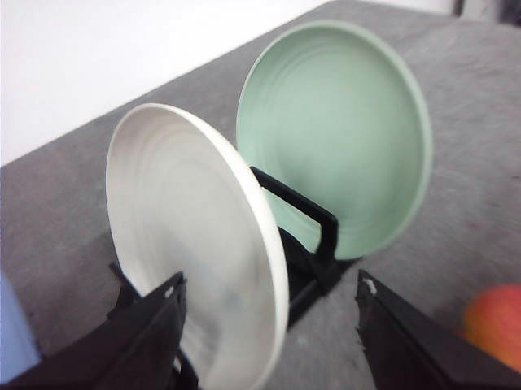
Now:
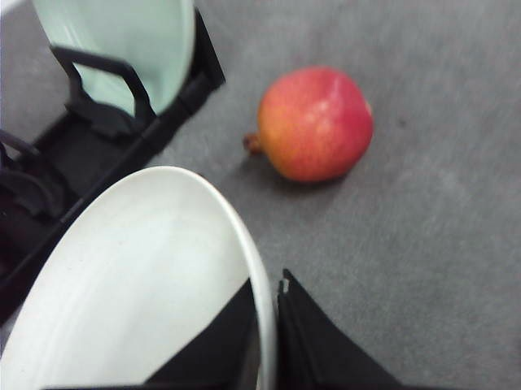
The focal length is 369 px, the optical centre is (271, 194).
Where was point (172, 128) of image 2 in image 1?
[342, 272]
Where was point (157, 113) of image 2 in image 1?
[338, 259]
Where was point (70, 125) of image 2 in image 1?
hidden
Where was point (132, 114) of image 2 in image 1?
[311, 250]
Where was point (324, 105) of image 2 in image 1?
out of view
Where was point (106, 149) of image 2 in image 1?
hidden
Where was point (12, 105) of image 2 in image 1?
hidden
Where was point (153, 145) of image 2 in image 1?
[324, 288]
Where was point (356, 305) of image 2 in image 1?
out of view
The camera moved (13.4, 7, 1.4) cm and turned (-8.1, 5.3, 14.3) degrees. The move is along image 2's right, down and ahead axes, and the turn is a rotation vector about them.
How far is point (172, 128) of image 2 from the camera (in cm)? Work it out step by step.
In image 1: (342, 272)
Lens distortion: small
Without the rotation = (342, 272) rotated by (8.1, -5.3, -14.3) degrees = (317, 203)
Disparity in x = 317 − 172 = 145 px
Pixels from centre = 317 − 271 = 46 px
Depth = (focal length × move right − pixels from centre × move ahead) ÷ disparity = (369 × 13.4 − 46 × 1.4) ÷ 145 = (4944.6 − 64.4) ÷ 145 = 4880.2 ÷ 145 = 33.7 cm
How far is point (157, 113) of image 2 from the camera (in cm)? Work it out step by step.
In image 1: (338, 259)
Lens distortion: small
Without the rotation = (338, 259) rotated by (8.1, -5.3, -14.3) degrees = (310, 192)
Disparity in x = 310 − 157 = 153 px
Pixels from centre = 310 − 271 = 39 px
Depth = (focal length × move right − pixels from centre × move ahead) ÷ disparity = (369 × 13.4 − 39 × 1.4) ÷ 153 = (4944.6 − 54.6) ÷ 153 = 4890 ÷ 153 = 32.0 cm
